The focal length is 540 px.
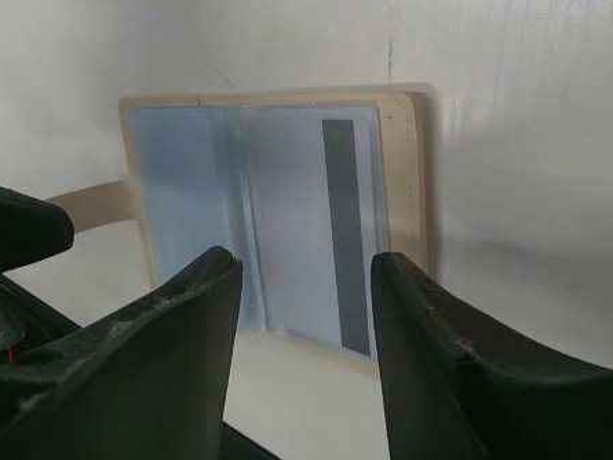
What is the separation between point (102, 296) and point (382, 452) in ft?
0.649

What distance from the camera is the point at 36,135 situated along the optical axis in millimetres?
326

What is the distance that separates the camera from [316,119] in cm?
18.8

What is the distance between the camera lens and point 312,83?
0.185 meters

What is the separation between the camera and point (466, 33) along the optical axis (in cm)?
14.7

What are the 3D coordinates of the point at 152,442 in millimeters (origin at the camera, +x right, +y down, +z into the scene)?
(-21, 28, 74)

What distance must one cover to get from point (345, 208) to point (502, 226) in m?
0.055

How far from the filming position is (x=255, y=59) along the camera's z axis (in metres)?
0.199

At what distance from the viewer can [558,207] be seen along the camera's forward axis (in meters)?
0.146

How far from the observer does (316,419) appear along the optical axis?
0.787ft

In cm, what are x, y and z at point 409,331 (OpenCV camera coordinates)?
(1.8, 1.8, 9.6)

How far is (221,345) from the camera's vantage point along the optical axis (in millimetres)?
125

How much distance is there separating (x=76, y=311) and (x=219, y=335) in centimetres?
27.9

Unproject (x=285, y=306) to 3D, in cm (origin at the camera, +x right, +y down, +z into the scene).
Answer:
(-0.8, 3.1, 22.7)

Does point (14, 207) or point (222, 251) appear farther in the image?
point (14, 207)

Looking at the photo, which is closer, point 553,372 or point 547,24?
point 553,372

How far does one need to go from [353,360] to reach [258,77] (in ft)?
0.375

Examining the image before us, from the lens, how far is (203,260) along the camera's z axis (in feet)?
0.428

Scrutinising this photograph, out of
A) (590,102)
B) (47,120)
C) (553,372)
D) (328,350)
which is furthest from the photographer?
(47,120)

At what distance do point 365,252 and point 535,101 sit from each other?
7.7 cm

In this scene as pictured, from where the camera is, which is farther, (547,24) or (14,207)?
(14,207)

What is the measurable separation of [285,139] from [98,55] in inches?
4.88

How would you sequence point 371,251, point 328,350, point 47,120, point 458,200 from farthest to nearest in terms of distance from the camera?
point 47,120 → point 328,350 → point 371,251 → point 458,200
